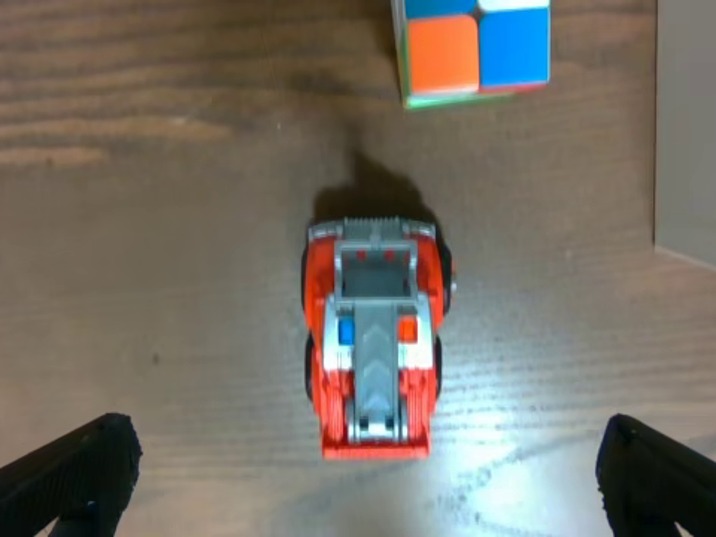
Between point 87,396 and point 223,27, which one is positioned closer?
point 223,27

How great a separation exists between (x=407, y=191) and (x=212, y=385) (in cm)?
14.2

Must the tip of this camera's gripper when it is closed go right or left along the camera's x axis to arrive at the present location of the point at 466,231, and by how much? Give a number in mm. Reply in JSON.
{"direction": "right", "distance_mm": 53}

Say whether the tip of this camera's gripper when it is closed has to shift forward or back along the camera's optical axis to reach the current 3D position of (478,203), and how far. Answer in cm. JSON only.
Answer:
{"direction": "forward", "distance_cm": 13.6}

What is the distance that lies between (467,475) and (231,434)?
0.130 meters

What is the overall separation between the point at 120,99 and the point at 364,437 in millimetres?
185

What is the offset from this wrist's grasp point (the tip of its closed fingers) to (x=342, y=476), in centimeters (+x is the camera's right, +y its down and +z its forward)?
(-0.8, 8.1, 17.1)

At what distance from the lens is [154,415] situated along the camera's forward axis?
0.848 ft

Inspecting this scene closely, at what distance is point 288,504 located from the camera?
0.886ft

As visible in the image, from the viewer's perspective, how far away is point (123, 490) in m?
0.093

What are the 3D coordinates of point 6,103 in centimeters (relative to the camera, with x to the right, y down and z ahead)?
(-16.3, -7.7, 22.3)

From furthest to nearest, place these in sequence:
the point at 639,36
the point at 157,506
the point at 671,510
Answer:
the point at 157,506, the point at 639,36, the point at 671,510

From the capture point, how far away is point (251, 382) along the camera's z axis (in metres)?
0.253

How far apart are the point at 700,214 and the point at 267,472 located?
0.791 feet

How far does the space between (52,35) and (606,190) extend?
264mm

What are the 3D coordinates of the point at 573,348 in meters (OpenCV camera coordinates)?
(0.110, 0.041, 0.247)

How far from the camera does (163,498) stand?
270 millimetres

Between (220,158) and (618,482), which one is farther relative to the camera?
(220,158)

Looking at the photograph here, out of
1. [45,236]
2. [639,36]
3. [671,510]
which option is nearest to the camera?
[671,510]

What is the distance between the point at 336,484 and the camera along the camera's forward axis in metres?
0.267

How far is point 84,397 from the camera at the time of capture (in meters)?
0.257

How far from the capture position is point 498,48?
16.8 centimetres

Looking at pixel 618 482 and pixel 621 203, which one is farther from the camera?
pixel 621 203

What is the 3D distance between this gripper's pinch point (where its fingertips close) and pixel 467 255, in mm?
157

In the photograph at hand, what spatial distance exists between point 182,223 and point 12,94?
9.6 cm

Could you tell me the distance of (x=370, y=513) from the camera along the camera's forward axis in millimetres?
271

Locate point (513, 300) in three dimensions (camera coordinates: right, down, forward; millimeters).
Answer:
(78, 16, 241)
